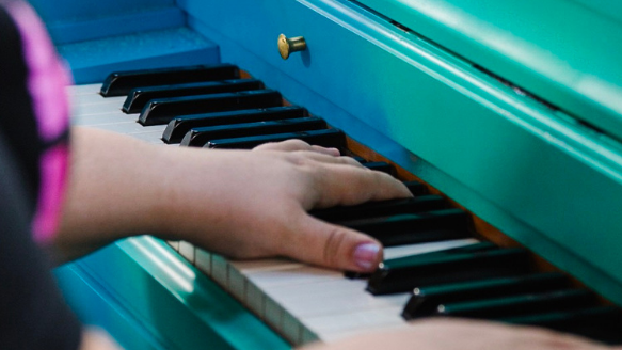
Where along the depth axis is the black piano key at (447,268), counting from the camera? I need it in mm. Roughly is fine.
Roughly 1033 millimeters.
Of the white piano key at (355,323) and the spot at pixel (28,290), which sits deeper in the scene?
The white piano key at (355,323).
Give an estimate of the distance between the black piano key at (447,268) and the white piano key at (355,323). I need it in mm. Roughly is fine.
Roughly 73 millimeters.
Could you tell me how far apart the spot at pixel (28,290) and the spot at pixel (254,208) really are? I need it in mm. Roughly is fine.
Roughly 333 millimeters.
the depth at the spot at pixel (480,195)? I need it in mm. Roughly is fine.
Roughly 1084 millimeters.
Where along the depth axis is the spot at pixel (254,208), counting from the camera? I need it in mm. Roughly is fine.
Roughly 1049 millimeters.
